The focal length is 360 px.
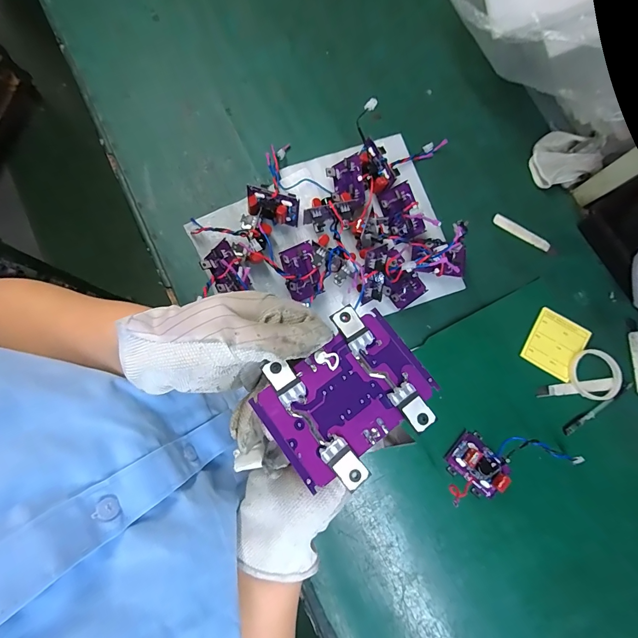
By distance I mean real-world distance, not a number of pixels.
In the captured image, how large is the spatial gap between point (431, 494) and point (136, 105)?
942 millimetres

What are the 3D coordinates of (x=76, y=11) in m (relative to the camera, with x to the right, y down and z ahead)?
(-0.527, -0.668, 0.789)

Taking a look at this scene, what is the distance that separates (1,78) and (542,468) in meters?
2.17

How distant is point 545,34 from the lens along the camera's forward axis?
0.53 metres

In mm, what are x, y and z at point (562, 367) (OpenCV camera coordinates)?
(446, 89, 666)

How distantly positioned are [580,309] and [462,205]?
0.973 feet

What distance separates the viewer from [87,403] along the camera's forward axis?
21.3cm

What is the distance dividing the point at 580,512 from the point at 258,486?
603 millimetres

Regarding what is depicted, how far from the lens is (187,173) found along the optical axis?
72.2cm

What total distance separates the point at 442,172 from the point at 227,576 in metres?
0.75

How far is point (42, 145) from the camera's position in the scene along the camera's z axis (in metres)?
1.62

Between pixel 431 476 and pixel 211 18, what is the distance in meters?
1.00

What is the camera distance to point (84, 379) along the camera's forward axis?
0.23 meters

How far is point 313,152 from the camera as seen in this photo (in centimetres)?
76.2

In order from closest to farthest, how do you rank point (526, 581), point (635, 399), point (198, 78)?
1. point (526, 581)
2. point (635, 399)
3. point (198, 78)

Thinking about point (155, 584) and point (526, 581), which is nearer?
point (155, 584)

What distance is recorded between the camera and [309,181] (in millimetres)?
699

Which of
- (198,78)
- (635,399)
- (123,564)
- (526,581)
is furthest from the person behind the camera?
(198,78)

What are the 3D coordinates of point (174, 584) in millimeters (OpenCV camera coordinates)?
(-78, 144, 197)

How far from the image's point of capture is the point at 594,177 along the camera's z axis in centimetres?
67.7

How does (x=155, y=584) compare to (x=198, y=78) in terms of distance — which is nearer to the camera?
(x=155, y=584)

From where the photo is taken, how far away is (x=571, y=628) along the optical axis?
0.58 meters
